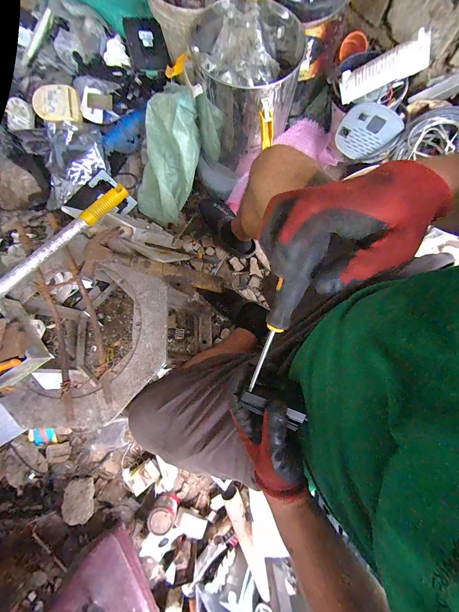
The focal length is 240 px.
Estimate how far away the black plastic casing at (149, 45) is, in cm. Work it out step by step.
Edges: (137, 17), (152, 71)
Real span ≈ 19.3 cm
Span in pixels = sqrt((152 - 137)^2 + (71 - 17)^2) = 56 px
Distance from the camera = focal length * real span / span in pixels = 240 * 19.3 / 56 = 82.7 cm
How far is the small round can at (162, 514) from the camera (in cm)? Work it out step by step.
Edges: (170, 492), (156, 535)
Real span ≈ 13.1 cm
Span in pixels = sqrt((170 - 156)^2 + (535 - 492)^2) = 45 px
Distance from the camera = focal length * real span / span in pixels = 240 * 13.1 / 45 = 69.9 cm
